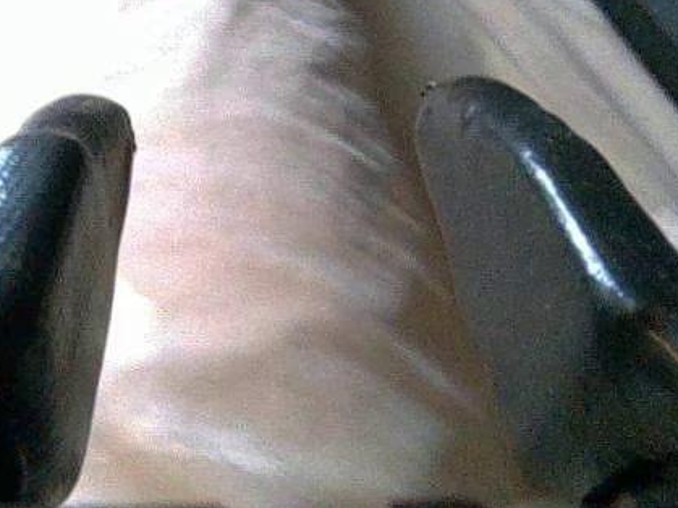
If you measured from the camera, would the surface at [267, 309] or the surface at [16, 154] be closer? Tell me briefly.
the surface at [16, 154]

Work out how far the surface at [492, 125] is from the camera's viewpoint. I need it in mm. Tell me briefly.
76 mm or so.

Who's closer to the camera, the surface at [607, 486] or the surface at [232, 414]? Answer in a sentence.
The surface at [607, 486] is in front.

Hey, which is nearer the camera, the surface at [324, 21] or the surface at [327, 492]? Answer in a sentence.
I'd say the surface at [327, 492].

